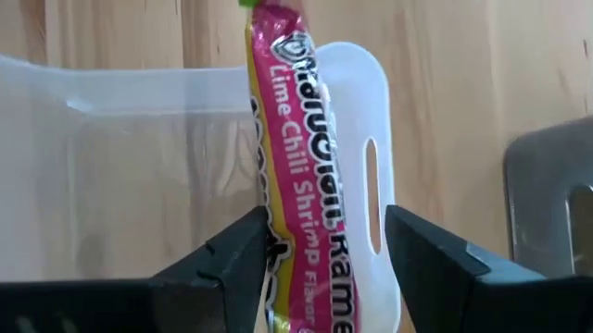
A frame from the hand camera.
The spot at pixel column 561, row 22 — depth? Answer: 8.9 in
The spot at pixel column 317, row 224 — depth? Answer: 3.5 in
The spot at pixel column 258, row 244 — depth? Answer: 3.3 in
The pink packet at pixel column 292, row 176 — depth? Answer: 3.6 in
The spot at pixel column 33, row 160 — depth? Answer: 7.6 in
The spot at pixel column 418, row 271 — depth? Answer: 3.2 in
